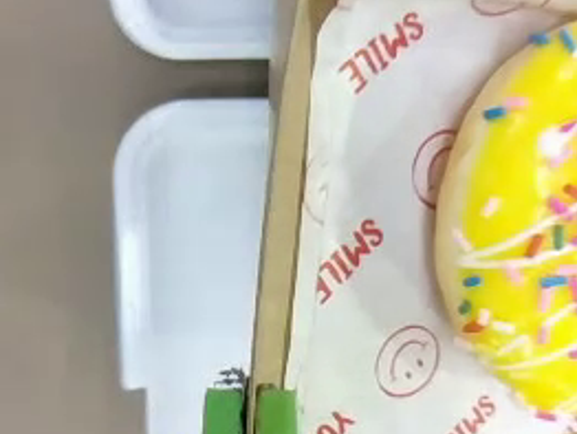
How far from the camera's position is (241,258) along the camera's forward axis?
517 millimetres

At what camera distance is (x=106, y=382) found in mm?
519

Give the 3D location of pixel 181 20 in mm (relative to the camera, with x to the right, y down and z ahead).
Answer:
(-63, -119, 474)

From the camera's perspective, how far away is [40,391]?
1.677 feet

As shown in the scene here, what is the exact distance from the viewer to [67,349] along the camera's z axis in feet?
1.67

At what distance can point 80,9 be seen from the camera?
47.6 centimetres

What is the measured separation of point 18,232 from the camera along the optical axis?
49.1 centimetres

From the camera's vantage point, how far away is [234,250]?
1.691 feet

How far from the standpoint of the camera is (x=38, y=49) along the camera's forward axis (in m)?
0.47

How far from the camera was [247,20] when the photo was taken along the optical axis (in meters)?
0.48
